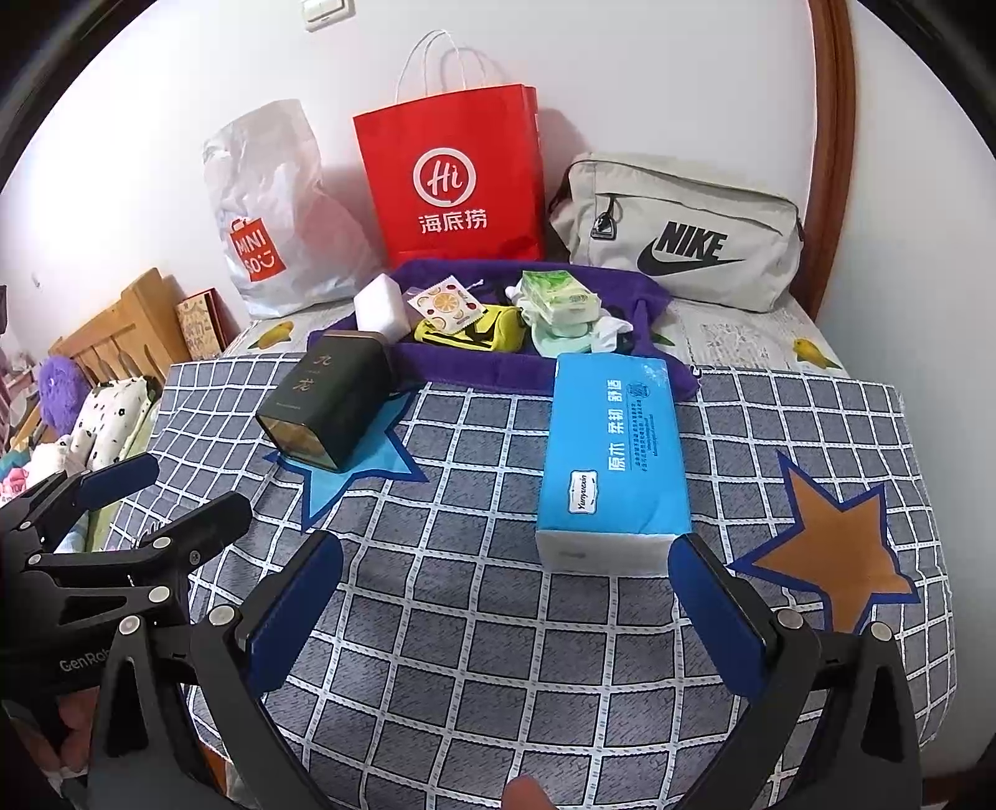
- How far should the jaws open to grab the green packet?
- About 6.9 centimeters across.
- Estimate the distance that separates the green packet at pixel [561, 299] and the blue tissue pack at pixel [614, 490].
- About 19.6 centimeters apart.
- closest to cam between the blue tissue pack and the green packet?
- Should be the blue tissue pack.
